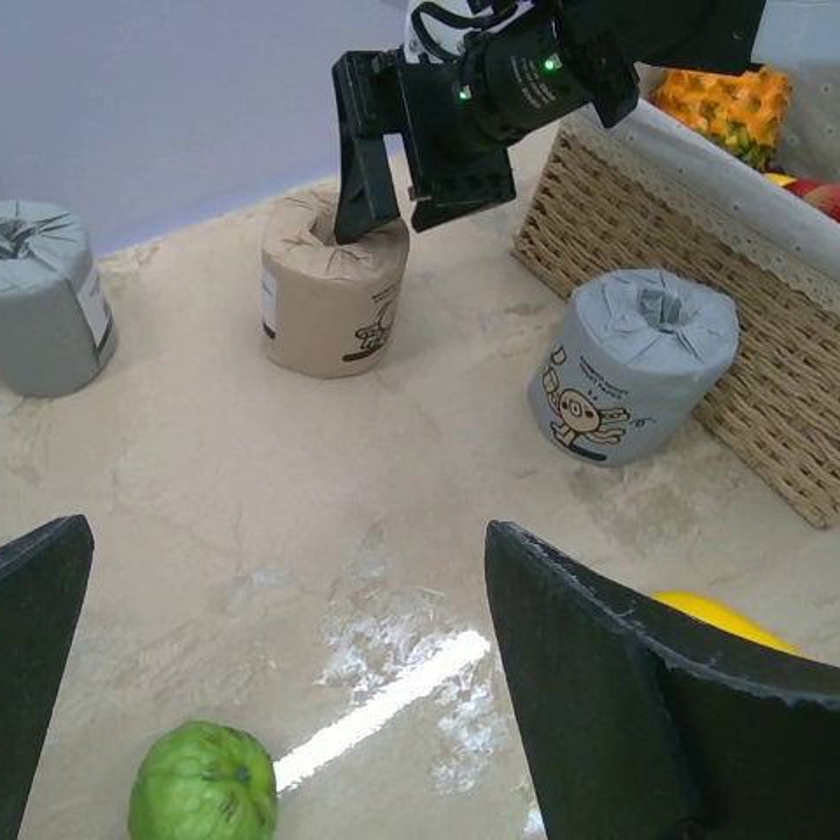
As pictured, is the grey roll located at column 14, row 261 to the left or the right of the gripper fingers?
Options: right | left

left

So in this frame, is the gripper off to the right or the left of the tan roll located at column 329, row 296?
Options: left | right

left

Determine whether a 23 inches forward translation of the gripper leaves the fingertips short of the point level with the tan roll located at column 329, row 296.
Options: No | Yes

No

